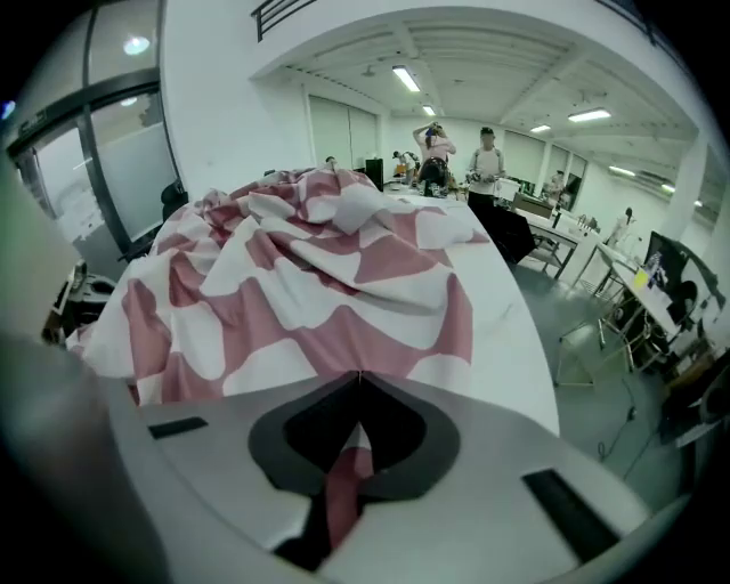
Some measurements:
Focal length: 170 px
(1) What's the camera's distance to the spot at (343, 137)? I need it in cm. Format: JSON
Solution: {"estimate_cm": 373.1}
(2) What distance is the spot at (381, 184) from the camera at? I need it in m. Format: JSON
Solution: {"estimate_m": 5.155}
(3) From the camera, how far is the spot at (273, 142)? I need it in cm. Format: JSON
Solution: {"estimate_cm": 212.6}
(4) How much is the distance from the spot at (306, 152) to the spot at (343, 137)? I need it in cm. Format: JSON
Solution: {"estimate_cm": 175.4}
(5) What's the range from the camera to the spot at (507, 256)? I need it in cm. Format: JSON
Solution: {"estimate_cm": 154.7}
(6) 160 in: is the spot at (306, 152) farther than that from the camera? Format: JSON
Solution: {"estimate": false}
